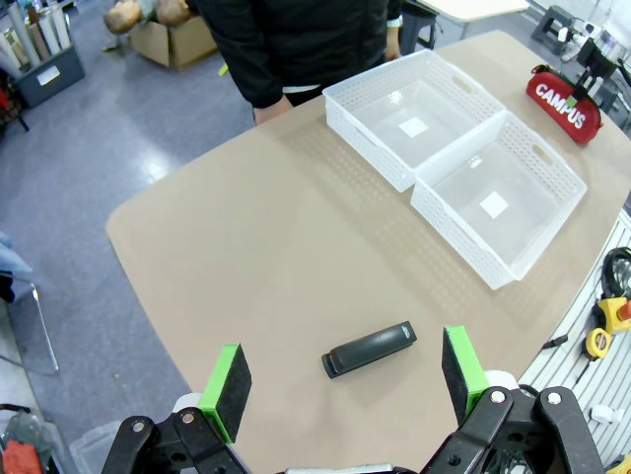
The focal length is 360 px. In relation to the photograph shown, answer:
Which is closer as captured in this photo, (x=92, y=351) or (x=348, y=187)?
(x=348, y=187)

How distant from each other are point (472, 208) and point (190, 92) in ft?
6.400

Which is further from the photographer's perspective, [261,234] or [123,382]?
[123,382]

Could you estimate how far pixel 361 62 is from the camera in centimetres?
76.2

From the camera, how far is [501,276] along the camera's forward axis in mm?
461

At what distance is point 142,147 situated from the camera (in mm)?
1779

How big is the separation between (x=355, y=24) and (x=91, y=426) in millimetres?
1643

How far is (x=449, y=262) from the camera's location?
51.8 cm

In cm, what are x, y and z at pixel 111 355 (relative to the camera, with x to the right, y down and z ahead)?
(-85.5, 47.2, 127.3)

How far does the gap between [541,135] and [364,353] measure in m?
0.637

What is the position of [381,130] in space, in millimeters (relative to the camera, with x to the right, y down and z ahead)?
(118, -205, 628)

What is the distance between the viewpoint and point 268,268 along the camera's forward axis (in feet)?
1.642

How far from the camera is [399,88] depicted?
680 millimetres

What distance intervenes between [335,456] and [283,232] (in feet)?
1.050

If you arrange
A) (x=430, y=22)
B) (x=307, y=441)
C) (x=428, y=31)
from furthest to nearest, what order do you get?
(x=428, y=31)
(x=430, y=22)
(x=307, y=441)

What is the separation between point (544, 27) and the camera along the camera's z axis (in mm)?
2317

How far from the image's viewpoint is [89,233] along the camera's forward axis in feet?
5.028

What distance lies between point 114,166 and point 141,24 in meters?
1.024

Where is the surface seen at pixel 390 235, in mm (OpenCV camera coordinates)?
(112, -11, 533)

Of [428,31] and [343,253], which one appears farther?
[428,31]

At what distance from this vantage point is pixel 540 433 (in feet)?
0.261

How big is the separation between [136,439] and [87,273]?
1.697 meters

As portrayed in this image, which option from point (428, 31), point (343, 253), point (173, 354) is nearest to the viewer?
point (173, 354)
